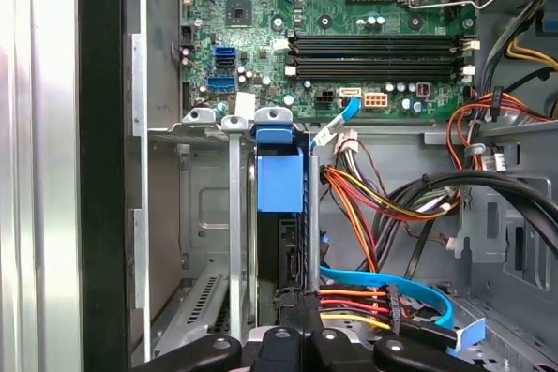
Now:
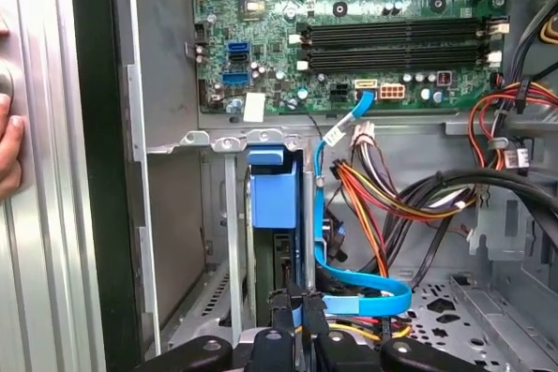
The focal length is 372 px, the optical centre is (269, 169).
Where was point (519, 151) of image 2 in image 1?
[496, 155]
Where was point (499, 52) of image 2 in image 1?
[472, 66]
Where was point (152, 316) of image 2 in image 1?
[142, 312]
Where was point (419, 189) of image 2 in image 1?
[406, 192]
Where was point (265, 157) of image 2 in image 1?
[275, 135]
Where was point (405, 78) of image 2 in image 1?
[388, 87]
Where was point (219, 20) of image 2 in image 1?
[206, 25]
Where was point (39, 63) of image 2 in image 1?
[6, 60]
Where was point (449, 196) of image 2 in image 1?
[431, 202]
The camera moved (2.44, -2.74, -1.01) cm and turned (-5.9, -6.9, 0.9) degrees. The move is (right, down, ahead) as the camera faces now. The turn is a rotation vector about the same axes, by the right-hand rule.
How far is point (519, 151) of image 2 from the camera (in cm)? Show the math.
Same point in image 1: (496, 155)
Lens distortion: small
Without the rotation = (496, 155) rotated by (5.9, 6.9, -0.9) degrees = (565, 109)
Shift in x = 565 - 519 = 46 px
Pixels from centre = 565 - 269 = 296 px
Depth = (focal length × move right - pixels from centre × move ahead) / shift = (372 × 2.44 - 296 × (-1.01)) / 46 = (907.68 - (-298.96)) / 46 = 1206.64 / 46 = 26.2 cm
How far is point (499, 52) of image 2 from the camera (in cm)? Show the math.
Same point in image 1: (472, 66)
Lens distortion: small
Without the rotation = (472, 66) rotated by (5.9, 6.9, -0.9) degrees = (542, 9)
Shift in x = 542 - 499 = 43 px
Pixels from centre = 542 - 269 = 273 px
Depth = (focal length × move right - pixels from centre × move ahead) / shift = (372 × 2.44 - 273 × (-1.01)) / 43 = (907.68 - (-275.73)) / 43 = 1183.41 / 43 = 27.5 cm
